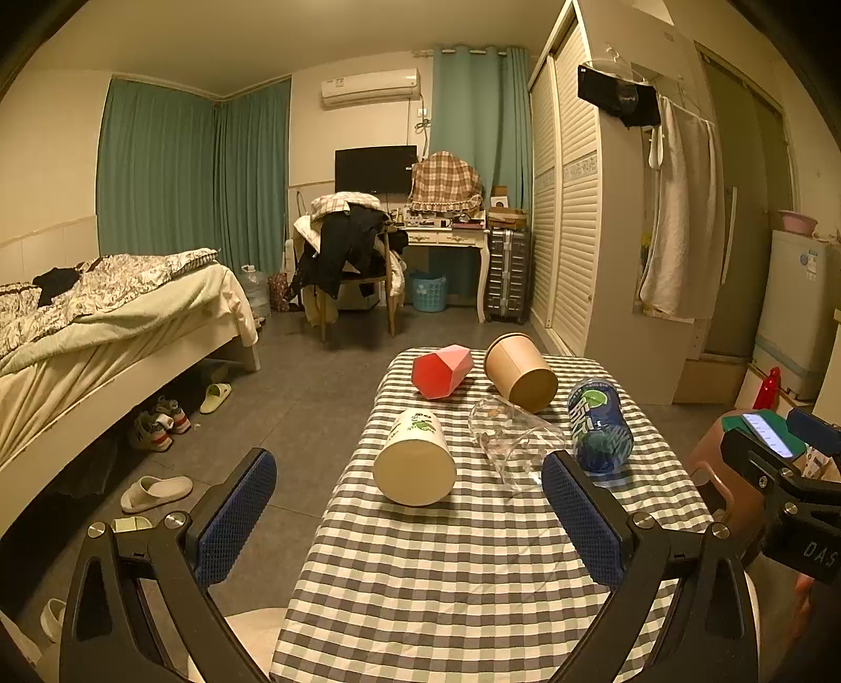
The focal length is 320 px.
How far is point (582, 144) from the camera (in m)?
1.208
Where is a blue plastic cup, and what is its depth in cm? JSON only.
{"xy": [600, 426], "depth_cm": 27.9}
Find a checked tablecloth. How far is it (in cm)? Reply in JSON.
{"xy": [447, 567], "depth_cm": 20.9}
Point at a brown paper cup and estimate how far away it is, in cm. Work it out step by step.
Pixel: (520, 373)
Edges: (496, 390), (542, 357)
Size in pixels = sqrt((542 - 496)**2 + (390 - 357)**2) = 57 px
Real size ~ 7.4 cm
Depth = focal length * real size / size in pixels = 320 * 7.4 / 57 = 41.5 cm
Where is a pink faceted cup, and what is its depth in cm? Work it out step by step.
Pixel: (441, 370)
Edges: (436, 349), (450, 394)
Size in pixels = sqrt((450 - 436)**2 + (394 - 349)**2) = 47 px
Real size ~ 6.2 cm
Depth = focal length * real size / size in pixels = 320 * 6.2 / 47 = 42.2 cm
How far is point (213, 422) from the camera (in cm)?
119.7
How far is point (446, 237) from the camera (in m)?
2.223
